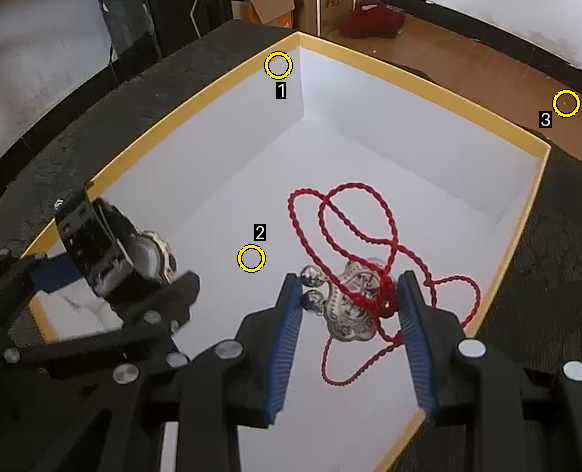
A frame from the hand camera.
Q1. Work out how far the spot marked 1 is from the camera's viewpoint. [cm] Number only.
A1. 29.1

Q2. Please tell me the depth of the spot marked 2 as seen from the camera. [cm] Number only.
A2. 29.3

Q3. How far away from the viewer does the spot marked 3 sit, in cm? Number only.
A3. 97.4

